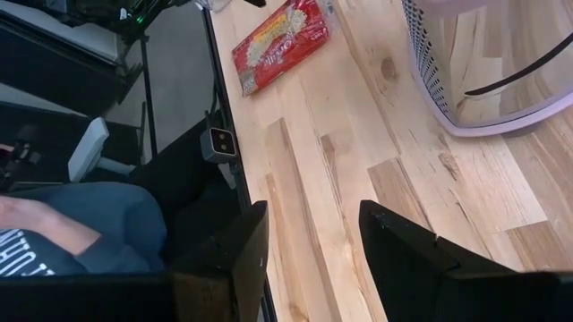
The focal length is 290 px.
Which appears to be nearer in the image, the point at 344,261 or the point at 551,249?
the point at 551,249

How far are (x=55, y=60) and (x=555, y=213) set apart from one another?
282.3cm

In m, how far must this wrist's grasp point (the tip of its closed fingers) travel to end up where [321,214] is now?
0.262

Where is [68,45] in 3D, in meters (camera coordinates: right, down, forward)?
(-1.716, -0.896, 2.217)

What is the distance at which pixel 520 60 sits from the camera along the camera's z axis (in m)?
0.166

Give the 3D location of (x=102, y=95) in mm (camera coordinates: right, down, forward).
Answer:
(-1579, -555, 2413)

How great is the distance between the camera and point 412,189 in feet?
1.016

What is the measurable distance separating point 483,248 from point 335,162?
0.176m

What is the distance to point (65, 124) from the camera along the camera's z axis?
1.822 meters

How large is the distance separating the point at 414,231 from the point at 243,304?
48 millimetres

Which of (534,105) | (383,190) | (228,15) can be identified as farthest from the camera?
(228,15)

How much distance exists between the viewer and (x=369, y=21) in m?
0.366

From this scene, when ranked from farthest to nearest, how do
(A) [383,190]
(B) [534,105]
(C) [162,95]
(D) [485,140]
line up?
(C) [162,95]
(A) [383,190]
(D) [485,140]
(B) [534,105]

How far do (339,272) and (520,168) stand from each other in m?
0.211

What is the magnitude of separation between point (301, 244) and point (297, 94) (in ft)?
0.675

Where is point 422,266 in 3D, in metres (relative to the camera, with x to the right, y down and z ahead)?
(0.030, 0.024, 0.066)

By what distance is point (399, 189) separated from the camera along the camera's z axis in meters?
0.317

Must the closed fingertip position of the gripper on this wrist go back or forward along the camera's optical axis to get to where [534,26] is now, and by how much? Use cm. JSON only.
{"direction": "forward", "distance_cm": 3.6}

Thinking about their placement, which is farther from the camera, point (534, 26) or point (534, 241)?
point (534, 241)

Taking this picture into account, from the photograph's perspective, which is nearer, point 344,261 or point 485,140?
point 485,140

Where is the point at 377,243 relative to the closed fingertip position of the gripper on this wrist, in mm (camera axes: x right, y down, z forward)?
(16, 7, -20)

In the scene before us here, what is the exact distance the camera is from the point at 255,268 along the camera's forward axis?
8.1cm

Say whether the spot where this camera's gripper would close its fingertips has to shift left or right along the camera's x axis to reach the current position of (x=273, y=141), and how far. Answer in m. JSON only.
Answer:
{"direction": "left", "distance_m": 0.036}

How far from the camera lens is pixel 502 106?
224 mm

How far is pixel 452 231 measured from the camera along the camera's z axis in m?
0.283

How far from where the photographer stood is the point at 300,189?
0.388m

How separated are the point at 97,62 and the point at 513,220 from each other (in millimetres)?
2832
